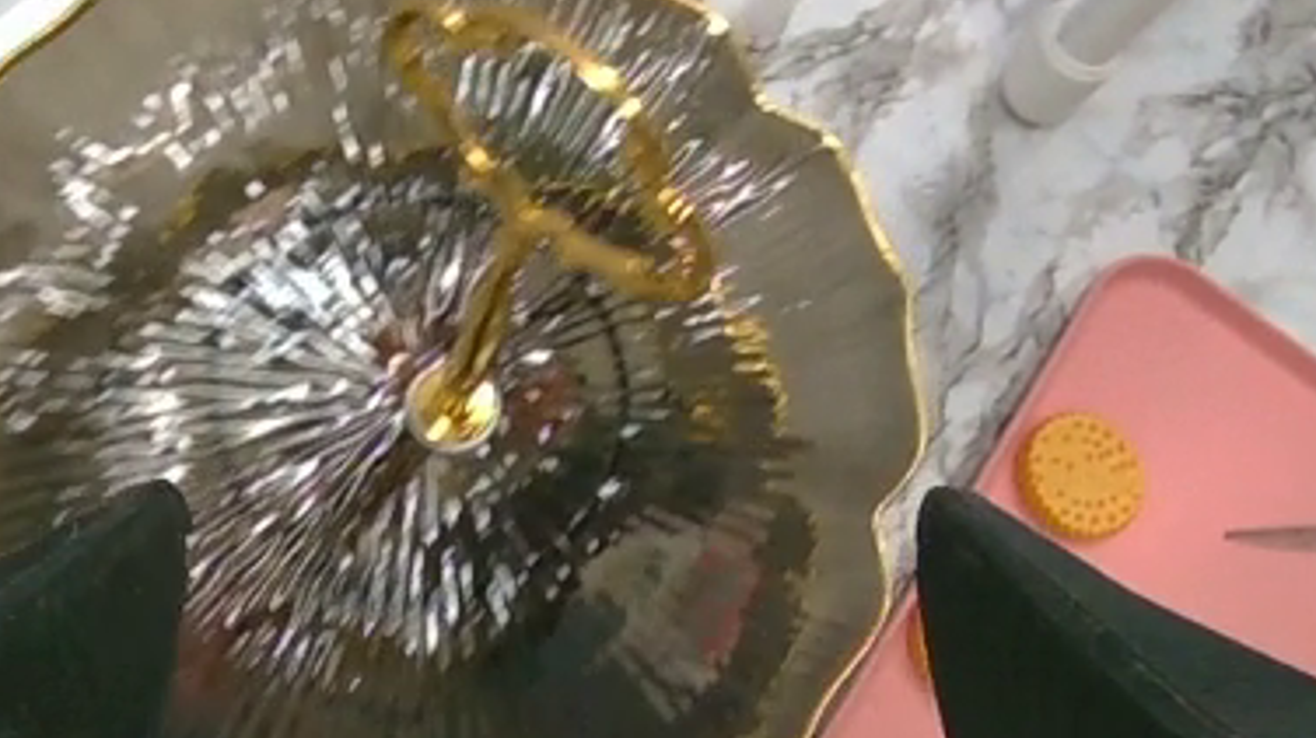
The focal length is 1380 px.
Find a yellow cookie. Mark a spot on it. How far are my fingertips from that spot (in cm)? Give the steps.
Where the fingertips would meet: pixel (547, 520), depth ≈ 14.9 cm
Yellow cookie: pixel (1076, 459), depth ≈ 51.2 cm
Ahead = object depth − fingertip depth = 51.2 − 14.9 = 36.3 cm
Right of the fingertips ≈ 18.1 cm
Down from the fingertips ≈ 2.4 cm
Total distance = √(ahead² + right² + down²) = √(36.3² + 18.1² + 2.4²) = 40.6 cm
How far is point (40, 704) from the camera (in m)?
0.112
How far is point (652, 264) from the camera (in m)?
0.257
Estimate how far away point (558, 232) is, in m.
0.253
